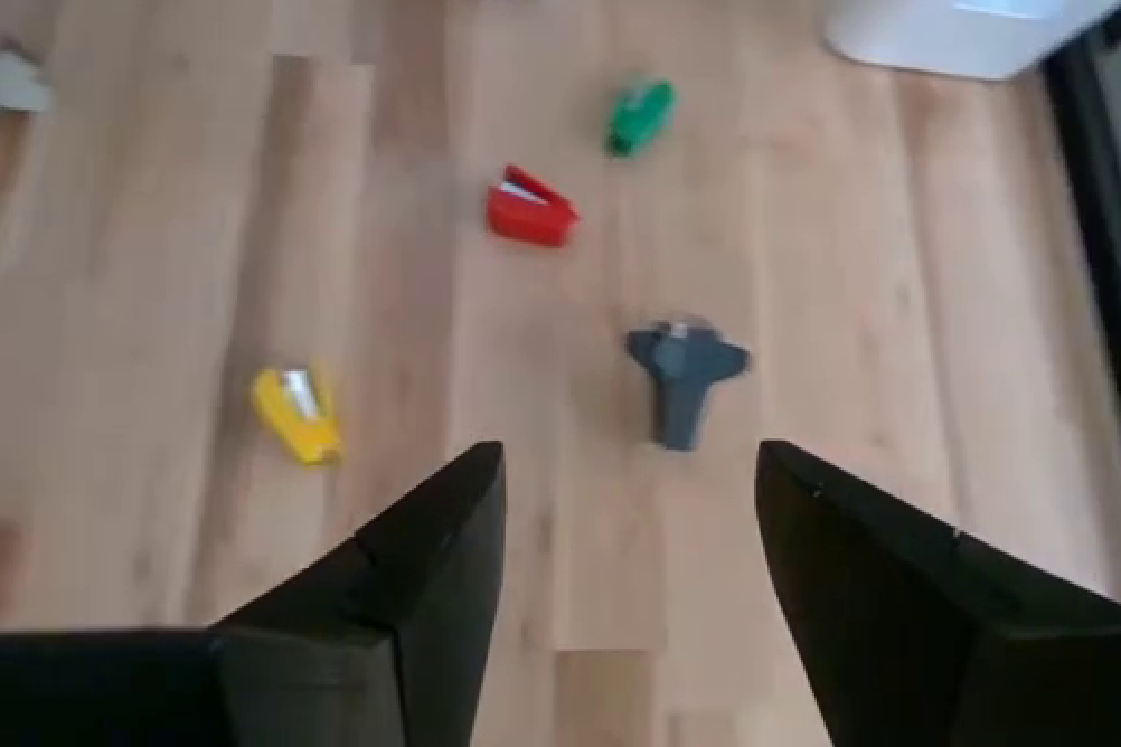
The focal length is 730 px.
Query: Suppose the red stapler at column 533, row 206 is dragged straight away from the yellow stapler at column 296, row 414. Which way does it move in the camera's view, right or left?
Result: Right
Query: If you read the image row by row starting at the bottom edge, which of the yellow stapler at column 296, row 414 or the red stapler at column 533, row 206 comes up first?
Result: The yellow stapler
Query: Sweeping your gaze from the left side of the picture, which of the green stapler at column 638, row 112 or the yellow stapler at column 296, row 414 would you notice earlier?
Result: The yellow stapler
